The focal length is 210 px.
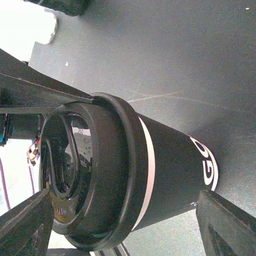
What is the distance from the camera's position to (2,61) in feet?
0.301

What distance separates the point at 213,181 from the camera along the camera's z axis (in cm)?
15.7

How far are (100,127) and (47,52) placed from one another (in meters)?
0.476

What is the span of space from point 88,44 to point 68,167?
0.942 ft

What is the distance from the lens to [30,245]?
79 millimetres

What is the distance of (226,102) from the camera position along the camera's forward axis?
0.174 meters

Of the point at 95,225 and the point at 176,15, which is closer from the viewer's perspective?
the point at 95,225

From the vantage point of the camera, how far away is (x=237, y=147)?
165 mm

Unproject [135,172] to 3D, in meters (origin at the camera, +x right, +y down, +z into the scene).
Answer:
(0.003, 0.019, 0.092)

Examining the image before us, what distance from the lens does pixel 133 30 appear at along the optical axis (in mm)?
269

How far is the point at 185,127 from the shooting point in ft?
0.658

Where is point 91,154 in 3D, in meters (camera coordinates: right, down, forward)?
(-0.017, 0.012, 0.098)

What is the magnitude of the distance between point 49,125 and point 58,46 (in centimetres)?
37.9

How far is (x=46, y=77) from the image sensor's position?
0.342 ft

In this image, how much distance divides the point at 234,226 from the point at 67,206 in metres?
0.075

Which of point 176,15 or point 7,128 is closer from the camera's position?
point 176,15

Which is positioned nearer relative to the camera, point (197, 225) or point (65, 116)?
point (65, 116)

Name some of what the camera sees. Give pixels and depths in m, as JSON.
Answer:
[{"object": "black takeout coffee cup", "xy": [175, 165], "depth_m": 0.117}]
